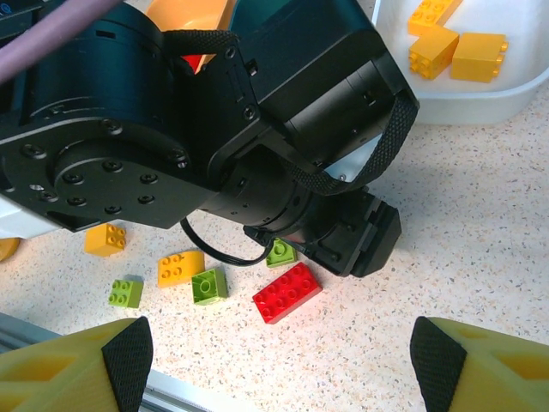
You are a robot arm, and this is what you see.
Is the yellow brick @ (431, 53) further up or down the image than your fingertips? up
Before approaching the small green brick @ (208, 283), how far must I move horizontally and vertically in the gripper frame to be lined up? left by 7.6 centimetres; down by 16.4 centimetres
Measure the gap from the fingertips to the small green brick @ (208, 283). 29.0 centimetres
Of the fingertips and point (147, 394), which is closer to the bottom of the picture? point (147, 394)
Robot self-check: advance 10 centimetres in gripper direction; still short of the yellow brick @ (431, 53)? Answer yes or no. yes
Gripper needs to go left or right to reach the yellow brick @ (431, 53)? right
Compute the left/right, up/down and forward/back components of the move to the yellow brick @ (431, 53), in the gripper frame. right by 15.8 centimetres; up by 6.5 centimetres; forward by 31.1 centimetres
